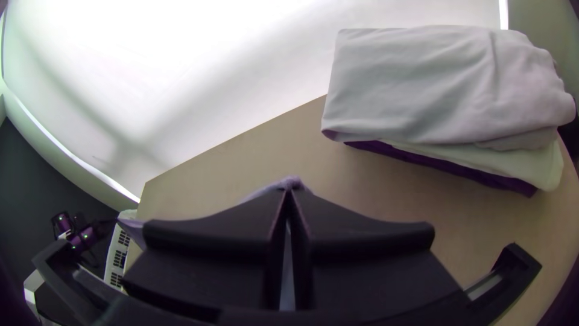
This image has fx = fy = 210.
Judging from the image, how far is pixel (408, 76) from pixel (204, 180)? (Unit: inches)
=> 19.1 inches
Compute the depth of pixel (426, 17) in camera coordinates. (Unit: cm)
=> 33.3 centimeters
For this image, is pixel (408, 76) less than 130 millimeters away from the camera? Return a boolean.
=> false
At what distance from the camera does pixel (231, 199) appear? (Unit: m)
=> 0.394 meters
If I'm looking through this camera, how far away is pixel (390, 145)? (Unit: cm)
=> 23.8 centimeters
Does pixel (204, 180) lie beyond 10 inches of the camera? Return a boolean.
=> true
